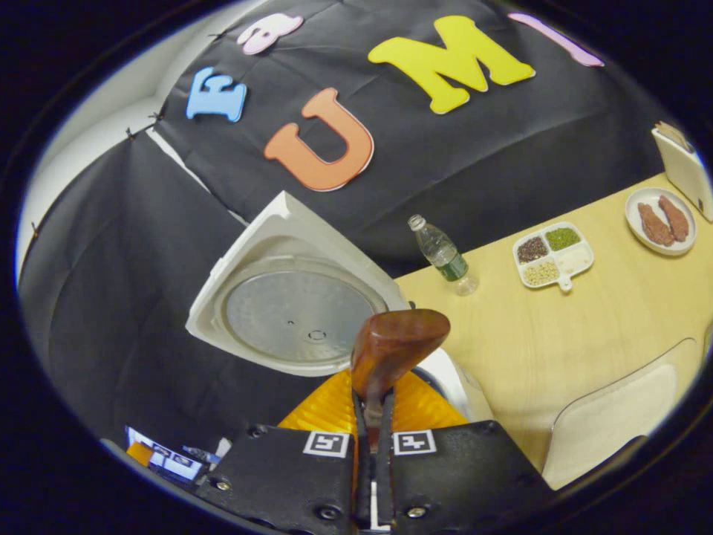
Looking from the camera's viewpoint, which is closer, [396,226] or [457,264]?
[457,264]

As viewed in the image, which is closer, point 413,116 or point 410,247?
point 413,116

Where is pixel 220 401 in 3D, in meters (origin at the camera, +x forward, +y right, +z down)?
(0.694, -0.556, 0.605)

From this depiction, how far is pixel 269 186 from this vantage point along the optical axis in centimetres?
79.3

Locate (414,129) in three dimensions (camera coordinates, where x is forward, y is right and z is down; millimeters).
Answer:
(528, 153, -422)

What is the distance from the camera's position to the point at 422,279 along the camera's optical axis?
2.301ft

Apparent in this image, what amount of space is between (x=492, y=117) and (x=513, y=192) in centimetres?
24.7

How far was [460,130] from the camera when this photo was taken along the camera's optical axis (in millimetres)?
483

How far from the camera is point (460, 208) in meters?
0.64

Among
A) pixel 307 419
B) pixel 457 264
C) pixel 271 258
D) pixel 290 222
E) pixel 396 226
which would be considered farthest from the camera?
pixel 396 226

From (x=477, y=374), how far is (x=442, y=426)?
36.1 centimetres

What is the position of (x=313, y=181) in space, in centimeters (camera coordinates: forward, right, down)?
(73.5, -14.5, -32.2)

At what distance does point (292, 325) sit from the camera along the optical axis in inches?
10.62

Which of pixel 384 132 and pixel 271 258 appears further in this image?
pixel 384 132

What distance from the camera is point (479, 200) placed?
596 millimetres

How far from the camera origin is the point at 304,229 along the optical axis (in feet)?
0.60

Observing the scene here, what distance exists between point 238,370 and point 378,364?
3.245 feet

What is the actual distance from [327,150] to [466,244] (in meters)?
0.55

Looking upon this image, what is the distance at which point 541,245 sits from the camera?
42.2 centimetres

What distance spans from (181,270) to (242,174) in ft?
1.63

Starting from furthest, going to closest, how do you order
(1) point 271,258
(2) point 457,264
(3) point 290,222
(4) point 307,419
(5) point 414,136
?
(5) point 414,136
(2) point 457,264
(1) point 271,258
(3) point 290,222
(4) point 307,419

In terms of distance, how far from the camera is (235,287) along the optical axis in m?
0.22

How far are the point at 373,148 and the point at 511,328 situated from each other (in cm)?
61.8
